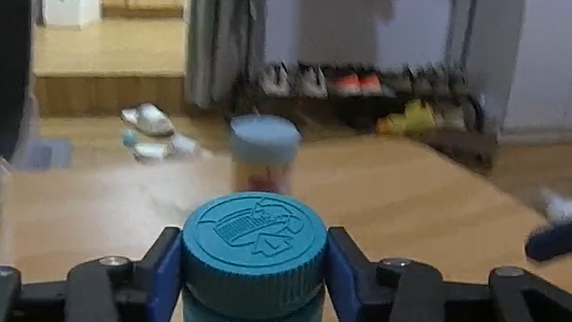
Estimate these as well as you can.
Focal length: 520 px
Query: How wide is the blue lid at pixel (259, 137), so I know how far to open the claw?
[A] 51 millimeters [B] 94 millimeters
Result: [A]
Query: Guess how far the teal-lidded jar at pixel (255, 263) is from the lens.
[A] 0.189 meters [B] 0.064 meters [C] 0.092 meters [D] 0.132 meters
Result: [D]
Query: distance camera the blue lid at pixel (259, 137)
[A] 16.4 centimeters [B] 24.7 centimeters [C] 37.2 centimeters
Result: [C]
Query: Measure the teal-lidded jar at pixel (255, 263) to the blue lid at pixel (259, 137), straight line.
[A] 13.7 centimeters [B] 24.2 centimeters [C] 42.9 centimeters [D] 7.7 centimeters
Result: [B]
